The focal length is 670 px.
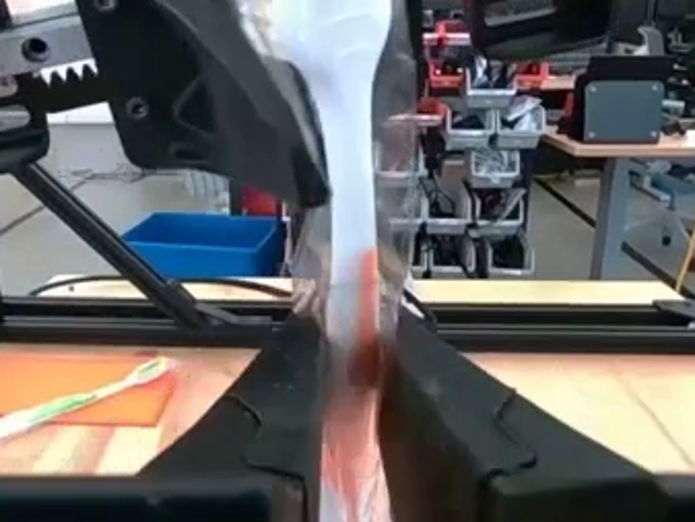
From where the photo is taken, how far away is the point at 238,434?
2.57 inches

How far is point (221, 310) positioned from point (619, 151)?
1767 millimetres

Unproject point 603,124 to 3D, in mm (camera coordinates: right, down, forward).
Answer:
(785, -425, 2138)

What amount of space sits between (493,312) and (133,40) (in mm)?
600

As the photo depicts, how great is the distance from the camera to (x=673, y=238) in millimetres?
3500

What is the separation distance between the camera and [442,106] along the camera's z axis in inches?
85.42

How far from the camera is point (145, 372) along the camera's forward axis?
58.2 cm

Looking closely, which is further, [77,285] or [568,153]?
[568,153]

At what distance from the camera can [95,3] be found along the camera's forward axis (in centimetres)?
13.0

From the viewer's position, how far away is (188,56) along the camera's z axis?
139 millimetres

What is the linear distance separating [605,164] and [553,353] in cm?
203.3

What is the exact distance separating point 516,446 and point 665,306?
712 mm

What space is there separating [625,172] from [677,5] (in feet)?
6.796

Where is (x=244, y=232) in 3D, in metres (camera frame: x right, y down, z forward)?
(-0.392, -0.110, 2.479)

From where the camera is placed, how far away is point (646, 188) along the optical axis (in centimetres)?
385.8

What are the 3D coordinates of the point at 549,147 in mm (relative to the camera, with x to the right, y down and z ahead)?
(640, -367, 2201)

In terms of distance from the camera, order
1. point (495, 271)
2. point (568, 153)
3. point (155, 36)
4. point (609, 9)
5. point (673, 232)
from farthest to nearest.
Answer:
1. point (673, 232)
2. point (495, 271)
3. point (568, 153)
4. point (609, 9)
5. point (155, 36)

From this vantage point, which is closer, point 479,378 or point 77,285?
point 479,378

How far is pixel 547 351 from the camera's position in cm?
65.1

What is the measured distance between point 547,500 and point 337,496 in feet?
0.187

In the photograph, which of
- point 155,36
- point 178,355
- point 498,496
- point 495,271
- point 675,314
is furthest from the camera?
point 495,271

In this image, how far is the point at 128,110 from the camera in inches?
5.61

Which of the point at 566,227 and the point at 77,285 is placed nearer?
the point at 77,285
